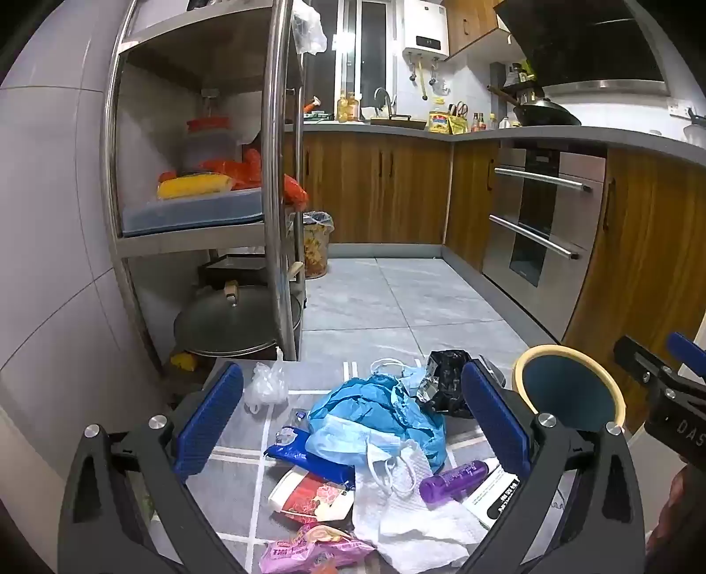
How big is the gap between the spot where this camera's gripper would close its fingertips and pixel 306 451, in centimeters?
20.6

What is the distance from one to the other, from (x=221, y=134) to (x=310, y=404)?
74.2 cm

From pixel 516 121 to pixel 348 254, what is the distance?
1541 mm

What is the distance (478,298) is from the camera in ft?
4.009

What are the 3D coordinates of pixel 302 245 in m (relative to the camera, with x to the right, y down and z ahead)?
(-0.176, -0.165, 1.002)

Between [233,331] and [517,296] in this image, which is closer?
[233,331]

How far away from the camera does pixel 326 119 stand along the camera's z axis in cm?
178.5

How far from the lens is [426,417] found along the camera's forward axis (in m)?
0.322

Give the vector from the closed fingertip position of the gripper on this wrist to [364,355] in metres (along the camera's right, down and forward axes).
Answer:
(0.048, 0.177, 0.725)

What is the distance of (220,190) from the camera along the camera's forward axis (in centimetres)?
41.8

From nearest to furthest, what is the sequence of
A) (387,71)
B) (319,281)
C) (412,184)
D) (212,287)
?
1. (212,287)
2. (319,281)
3. (412,184)
4. (387,71)

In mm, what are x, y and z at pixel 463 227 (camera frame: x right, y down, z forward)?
(630, -345, 1388)

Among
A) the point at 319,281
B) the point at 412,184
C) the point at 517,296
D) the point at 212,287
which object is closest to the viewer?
the point at 212,287

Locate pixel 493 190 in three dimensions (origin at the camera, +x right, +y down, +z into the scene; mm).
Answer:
(653, -447, 1055)

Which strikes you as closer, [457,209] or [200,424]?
[200,424]

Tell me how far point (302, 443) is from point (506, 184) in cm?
116.2

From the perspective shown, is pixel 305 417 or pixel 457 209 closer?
pixel 305 417

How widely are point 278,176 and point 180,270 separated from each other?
584mm

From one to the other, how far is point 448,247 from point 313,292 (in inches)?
35.71

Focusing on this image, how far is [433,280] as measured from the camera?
139.3 cm

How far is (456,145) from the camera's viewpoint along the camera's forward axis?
1.337m

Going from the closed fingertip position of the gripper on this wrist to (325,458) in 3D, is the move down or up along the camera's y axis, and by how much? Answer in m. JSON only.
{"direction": "down", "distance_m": 0.141}

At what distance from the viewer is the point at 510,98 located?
81.4 centimetres

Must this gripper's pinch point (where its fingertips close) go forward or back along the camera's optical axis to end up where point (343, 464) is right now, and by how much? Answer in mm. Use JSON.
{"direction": "forward", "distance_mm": 108}

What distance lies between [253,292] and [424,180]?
3.985 ft

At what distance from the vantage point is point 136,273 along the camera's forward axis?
1.720 feet

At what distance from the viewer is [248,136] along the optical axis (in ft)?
2.956
